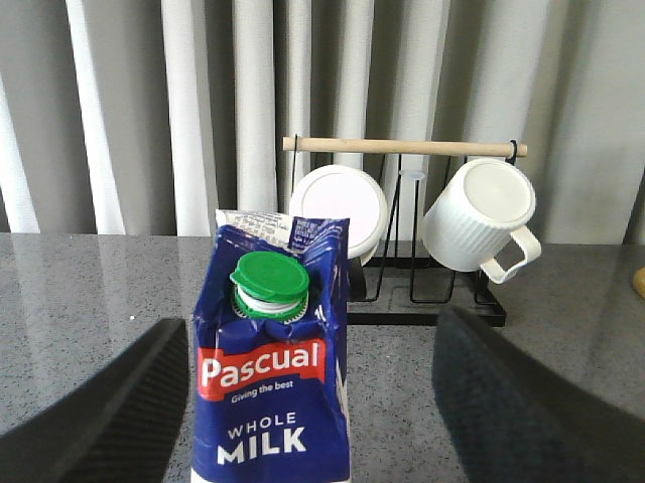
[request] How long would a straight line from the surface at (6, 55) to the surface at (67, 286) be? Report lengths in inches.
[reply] 10.9
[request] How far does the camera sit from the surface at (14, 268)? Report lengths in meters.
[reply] 0.577
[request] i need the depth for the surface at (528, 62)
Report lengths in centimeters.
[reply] 59.2
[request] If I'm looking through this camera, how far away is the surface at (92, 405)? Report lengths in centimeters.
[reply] 7.4
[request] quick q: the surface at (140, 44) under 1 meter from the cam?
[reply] yes
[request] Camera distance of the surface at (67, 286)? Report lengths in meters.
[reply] 0.544
